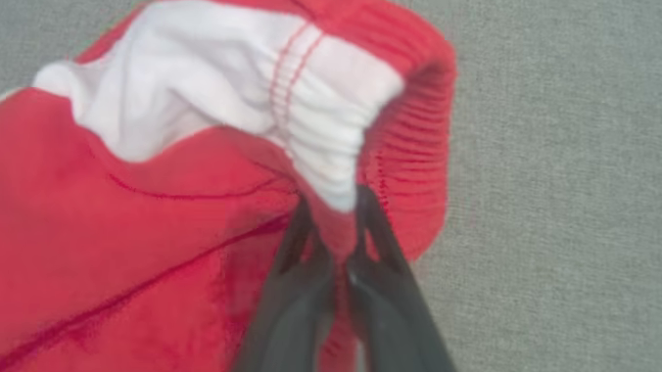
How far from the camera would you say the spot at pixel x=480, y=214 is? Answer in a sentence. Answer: I'd say 207 millimetres.
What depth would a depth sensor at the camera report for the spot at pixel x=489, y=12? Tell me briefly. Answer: 236 millimetres, roughly.
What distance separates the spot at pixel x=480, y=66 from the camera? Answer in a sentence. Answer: Its depth is about 226 millimetres.
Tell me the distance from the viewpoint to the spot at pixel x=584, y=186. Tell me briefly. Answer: About 210 millimetres.
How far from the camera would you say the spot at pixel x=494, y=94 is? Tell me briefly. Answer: Estimated at 222 millimetres.
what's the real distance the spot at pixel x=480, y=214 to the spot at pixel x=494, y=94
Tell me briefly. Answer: Straight line: 59 millimetres.
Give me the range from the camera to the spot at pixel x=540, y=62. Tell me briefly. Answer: Looks like 227 millimetres.
